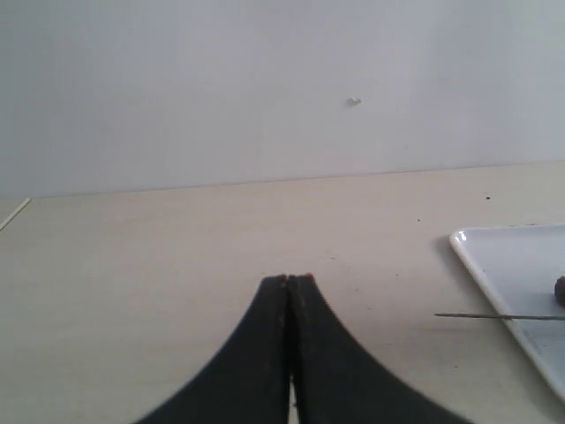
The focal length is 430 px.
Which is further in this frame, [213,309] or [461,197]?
[461,197]

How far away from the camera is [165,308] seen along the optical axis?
44.1 centimetres

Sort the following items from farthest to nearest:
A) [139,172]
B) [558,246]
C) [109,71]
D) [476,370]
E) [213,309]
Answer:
[139,172] → [109,71] → [558,246] → [213,309] → [476,370]

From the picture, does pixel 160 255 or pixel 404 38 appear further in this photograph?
pixel 404 38

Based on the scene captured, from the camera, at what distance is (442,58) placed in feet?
2.10

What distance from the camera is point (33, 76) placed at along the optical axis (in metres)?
0.61

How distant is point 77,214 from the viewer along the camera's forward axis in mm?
642

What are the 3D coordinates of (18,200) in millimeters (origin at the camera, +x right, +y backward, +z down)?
(-412, -691, 14)

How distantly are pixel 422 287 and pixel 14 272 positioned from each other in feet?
1.51

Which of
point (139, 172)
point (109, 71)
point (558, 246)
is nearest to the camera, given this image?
point (558, 246)

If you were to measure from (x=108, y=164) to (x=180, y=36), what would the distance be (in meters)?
0.23

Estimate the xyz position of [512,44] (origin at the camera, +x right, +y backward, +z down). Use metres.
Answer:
(0.337, -0.639, -0.215)

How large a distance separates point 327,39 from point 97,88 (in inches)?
13.09

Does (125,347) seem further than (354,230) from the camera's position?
No

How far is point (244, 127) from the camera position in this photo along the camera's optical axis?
666 millimetres

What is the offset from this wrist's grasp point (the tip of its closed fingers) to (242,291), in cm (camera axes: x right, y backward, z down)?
(-4.2, -33.9, 7.3)

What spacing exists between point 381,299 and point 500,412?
0.14 meters

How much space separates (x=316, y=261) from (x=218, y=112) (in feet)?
0.93

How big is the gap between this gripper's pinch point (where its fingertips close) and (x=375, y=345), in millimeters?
294

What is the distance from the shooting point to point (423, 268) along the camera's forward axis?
1.572 feet

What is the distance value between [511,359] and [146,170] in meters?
0.54

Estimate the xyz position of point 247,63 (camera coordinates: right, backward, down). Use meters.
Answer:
(-0.047, -0.621, -0.184)

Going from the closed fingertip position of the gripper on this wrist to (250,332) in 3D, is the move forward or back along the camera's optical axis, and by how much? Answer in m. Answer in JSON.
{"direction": "back", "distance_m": 0.033}

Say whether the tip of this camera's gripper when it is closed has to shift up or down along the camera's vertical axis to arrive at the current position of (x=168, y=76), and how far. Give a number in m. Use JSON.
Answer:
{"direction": "up", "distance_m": 0.196}

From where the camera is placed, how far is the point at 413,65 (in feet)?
2.10

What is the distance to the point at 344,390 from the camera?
66mm

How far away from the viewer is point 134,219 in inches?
24.37
